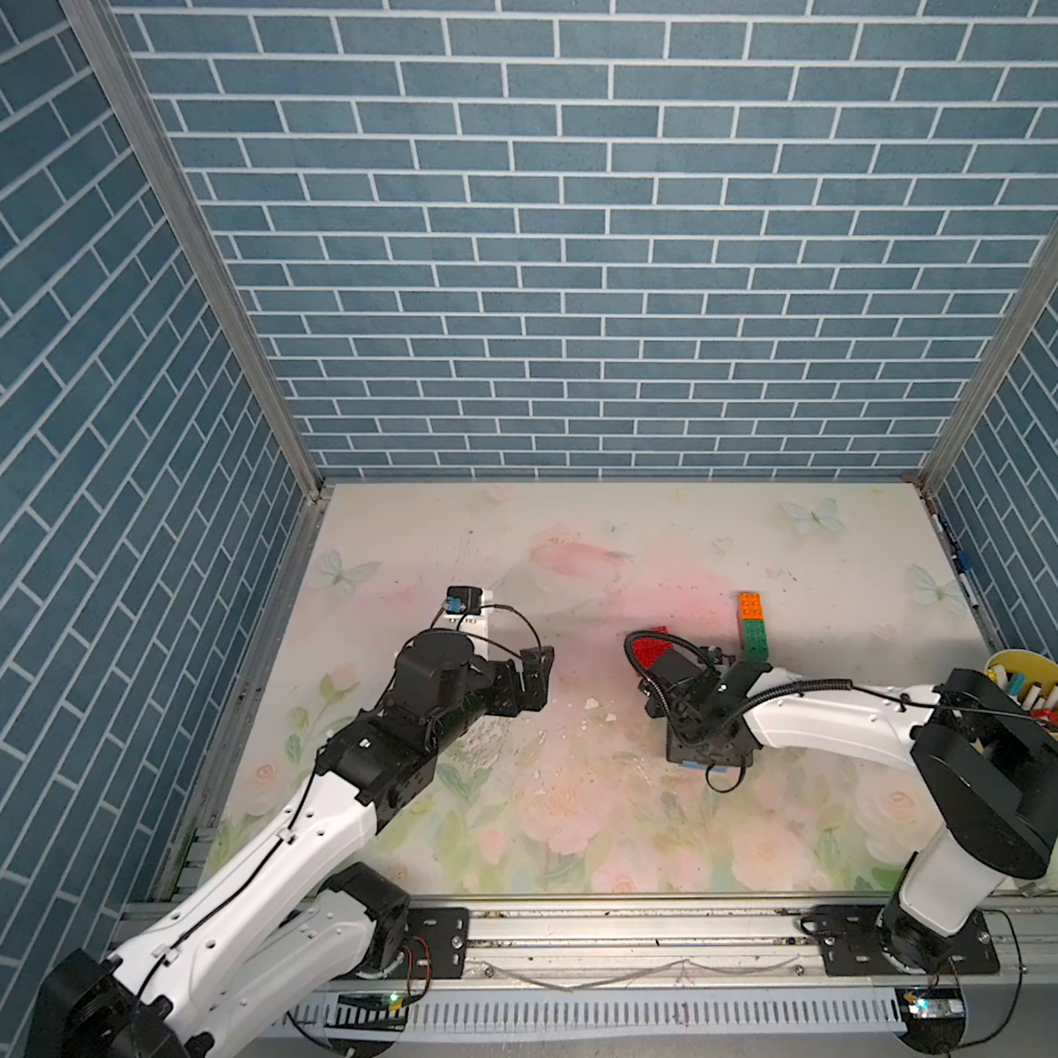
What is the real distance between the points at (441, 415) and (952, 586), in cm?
93.0
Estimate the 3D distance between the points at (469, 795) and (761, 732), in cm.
43.6
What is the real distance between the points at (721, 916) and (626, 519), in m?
0.636
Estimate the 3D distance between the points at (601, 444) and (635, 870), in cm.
71.3
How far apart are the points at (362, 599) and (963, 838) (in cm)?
89.2
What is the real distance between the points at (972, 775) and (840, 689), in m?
0.119
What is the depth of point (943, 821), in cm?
48.6
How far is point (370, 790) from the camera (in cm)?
53.6
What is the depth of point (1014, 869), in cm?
46.9
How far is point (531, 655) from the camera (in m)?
0.707
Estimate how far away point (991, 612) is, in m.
1.108
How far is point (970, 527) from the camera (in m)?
1.167
